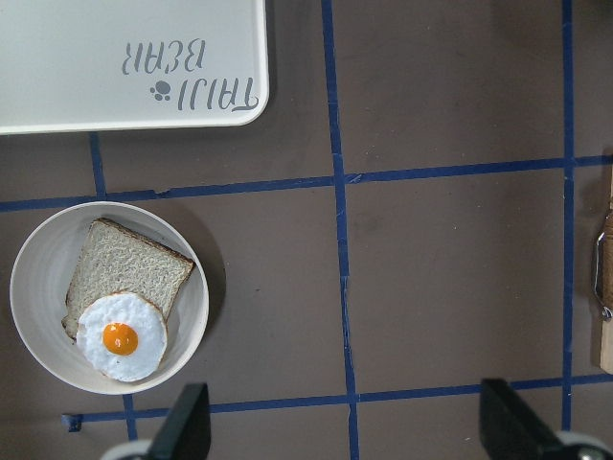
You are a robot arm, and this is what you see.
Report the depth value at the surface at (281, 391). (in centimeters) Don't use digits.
forty-eight centimetres
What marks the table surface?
Blue tape lines form a grid on the table.
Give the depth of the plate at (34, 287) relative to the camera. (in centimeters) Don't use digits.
forty-five centimetres
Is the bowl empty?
No, it has food in it
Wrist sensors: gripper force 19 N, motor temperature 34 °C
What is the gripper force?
The gripper force is 19 N.
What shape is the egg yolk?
Round
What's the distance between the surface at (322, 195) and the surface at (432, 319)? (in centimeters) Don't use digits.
eighteen centimetres
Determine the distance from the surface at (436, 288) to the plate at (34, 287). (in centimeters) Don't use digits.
forty-two centimetres
